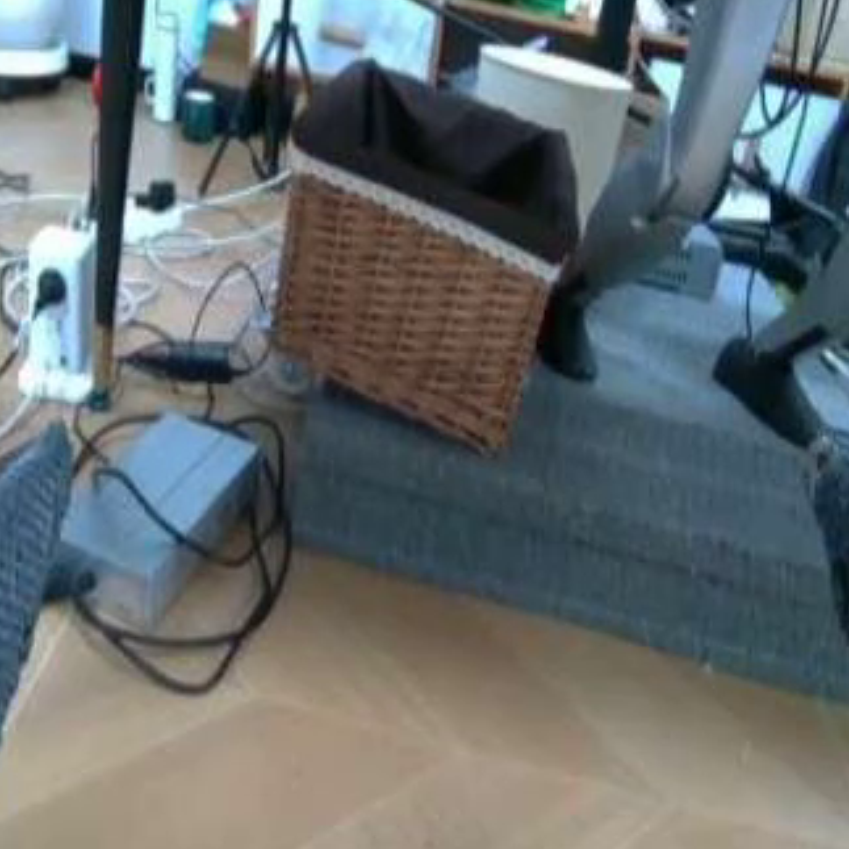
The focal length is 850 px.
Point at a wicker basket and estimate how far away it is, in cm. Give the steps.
Location: (403, 303)
Edge pixels: (284, 253), (532, 362)
Span in pixels = sqrt((532 - 284)^2 + (362 - 253)^2) = 271 px
Real span: about 29.1 cm
Distance = focal length * real span / span in pixels = 850 * 29.1 / 271 = 91.3 cm
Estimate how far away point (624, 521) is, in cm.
92.2
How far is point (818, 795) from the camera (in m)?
0.82
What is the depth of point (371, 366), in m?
0.98
